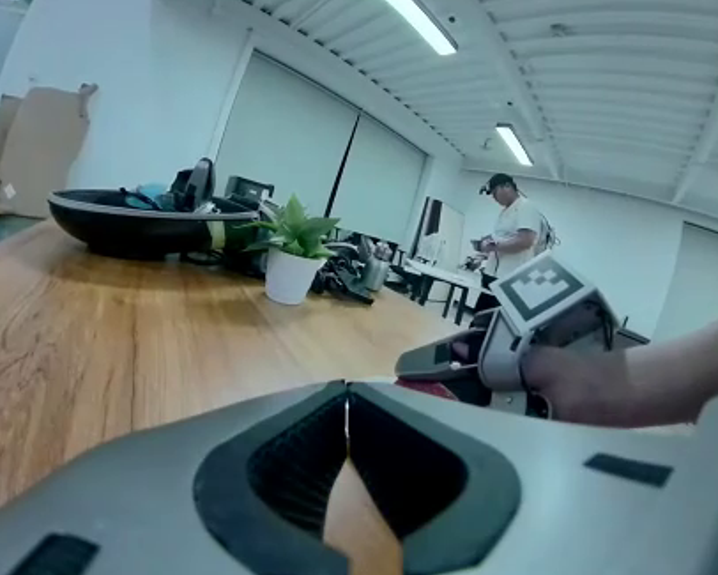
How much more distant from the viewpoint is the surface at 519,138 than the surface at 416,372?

2.42 meters.

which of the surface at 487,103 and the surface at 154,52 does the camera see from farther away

The surface at 487,103 is further.

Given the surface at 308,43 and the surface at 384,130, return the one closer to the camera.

The surface at 308,43 is the nearer one.

